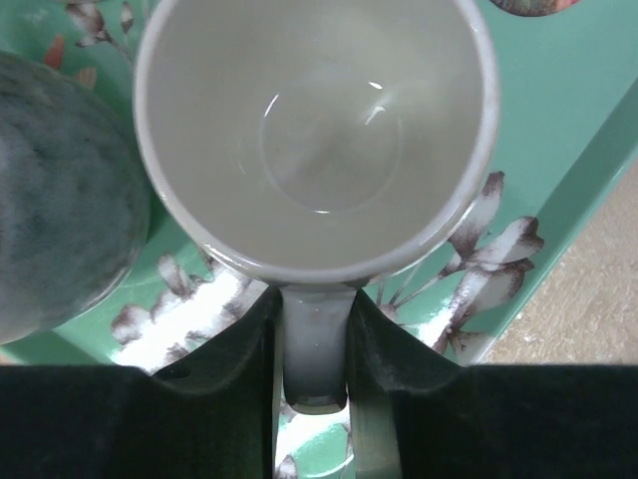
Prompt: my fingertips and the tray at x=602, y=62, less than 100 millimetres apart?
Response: No

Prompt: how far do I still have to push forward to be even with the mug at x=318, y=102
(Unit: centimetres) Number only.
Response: 4.9

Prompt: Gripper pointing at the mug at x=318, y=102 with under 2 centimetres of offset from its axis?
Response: No

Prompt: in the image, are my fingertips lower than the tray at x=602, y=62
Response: Yes

